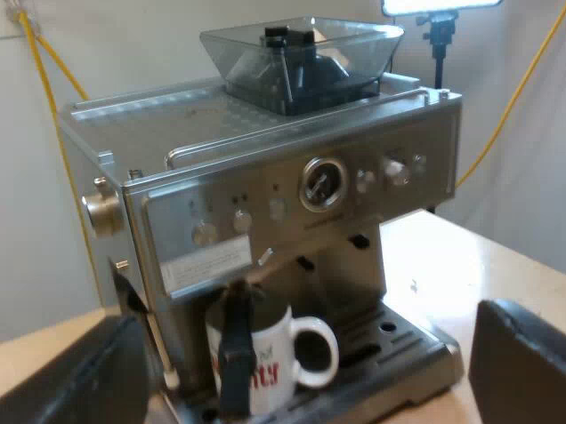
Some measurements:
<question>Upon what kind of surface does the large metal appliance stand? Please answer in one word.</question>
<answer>Table</answer>
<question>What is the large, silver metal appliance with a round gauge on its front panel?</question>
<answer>It is an espresso machine.</answer>
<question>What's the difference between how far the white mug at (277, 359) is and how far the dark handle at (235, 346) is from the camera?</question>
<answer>10.6 cm</answer>
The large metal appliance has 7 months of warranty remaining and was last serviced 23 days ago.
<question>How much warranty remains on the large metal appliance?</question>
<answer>7 months</answer>
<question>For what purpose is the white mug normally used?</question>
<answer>It is normally used for drinking hot beverages.</answer>
